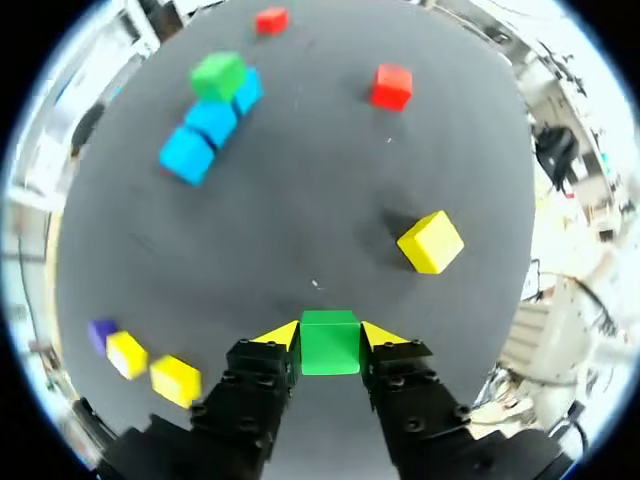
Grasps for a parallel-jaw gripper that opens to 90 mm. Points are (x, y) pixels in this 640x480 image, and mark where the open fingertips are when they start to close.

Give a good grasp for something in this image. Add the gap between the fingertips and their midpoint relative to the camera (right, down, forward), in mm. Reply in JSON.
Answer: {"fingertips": [[397, 217], [446, 269]], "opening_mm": 57, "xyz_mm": [70, 0, 144]}

